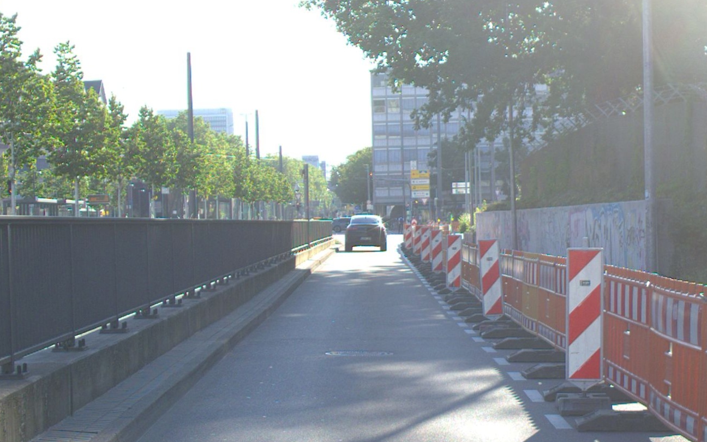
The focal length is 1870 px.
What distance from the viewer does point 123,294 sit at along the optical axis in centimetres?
1621

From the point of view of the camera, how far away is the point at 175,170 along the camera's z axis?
77643 millimetres

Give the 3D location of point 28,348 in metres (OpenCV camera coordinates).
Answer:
(-2.05, 0.80, 11.82)

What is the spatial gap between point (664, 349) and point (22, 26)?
119ft

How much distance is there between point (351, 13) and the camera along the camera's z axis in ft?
217

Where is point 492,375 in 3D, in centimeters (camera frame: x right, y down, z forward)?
(139, 152, 1861)

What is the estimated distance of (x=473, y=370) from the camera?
19097 mm

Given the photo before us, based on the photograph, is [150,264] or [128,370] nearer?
[128,370]

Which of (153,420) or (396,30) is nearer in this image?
(153,420)

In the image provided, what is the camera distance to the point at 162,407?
13.9 m

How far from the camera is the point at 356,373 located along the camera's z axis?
61.4ft

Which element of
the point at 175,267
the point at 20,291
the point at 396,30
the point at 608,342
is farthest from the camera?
the point at 396,30

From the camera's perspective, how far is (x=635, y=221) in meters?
33.8

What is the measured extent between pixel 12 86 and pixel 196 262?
84.9 feet

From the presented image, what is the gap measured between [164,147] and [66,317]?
64.7m

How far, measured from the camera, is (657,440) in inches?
521

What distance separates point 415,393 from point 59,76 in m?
32.9

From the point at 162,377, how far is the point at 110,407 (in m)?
2.77

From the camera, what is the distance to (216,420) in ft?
47.2

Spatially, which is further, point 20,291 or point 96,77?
point 96,77

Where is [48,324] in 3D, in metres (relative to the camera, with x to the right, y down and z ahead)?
(-2.05, 0.69, 12.59)

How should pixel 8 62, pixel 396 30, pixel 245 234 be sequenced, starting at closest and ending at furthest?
pixel 245 234
pixel 8 62
pixel 396 30

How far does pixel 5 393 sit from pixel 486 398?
608 centimetres
